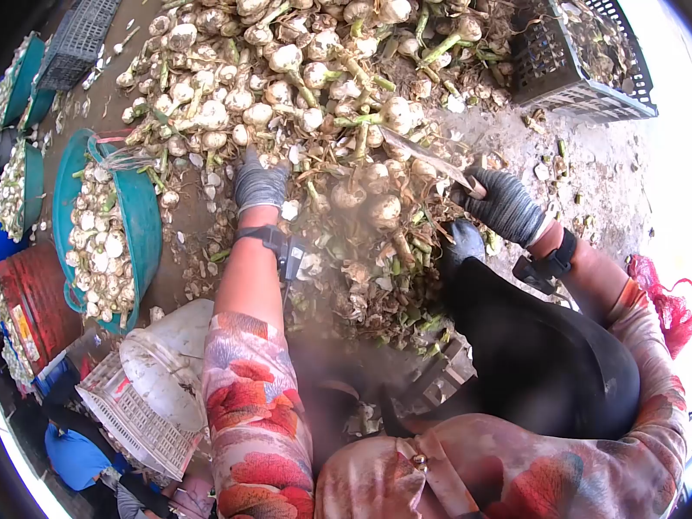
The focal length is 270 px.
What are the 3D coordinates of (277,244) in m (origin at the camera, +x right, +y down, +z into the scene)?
(-0.091, -0.021, 0.346)

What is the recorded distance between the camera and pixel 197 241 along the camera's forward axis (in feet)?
1.90

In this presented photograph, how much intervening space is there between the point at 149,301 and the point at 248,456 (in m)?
0.76

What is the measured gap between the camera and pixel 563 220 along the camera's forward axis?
1.525 ft

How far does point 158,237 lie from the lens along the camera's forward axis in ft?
1.79

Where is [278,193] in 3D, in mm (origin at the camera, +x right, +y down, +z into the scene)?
(-99, -98, 375)

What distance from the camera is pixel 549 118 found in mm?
397

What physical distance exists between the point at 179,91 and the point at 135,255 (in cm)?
33.4

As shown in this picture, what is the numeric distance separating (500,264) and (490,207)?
0.29 meters

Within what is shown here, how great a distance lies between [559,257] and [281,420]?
36.2cm

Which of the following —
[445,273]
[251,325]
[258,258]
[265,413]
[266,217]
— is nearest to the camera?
[265,413]

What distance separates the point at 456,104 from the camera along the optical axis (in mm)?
426

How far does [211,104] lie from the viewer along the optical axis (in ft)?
1.23

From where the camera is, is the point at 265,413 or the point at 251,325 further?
the point at 251,325

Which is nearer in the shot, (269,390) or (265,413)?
(265,413)

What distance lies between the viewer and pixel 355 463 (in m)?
0.19

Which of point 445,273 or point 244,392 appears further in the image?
point 445,273

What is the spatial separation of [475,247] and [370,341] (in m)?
0.32

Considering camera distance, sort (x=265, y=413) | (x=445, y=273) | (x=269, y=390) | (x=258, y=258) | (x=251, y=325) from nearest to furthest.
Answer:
(x=265, y=413), (x=269, y=390), (x=251, y=325), (x=258, y=258), (x=445, y=273)

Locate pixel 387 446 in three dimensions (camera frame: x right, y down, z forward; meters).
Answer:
(0.039, 0.183, 0.211)

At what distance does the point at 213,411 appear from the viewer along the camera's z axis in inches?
8.18

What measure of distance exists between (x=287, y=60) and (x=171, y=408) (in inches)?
31.14

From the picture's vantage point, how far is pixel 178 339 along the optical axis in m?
0.44
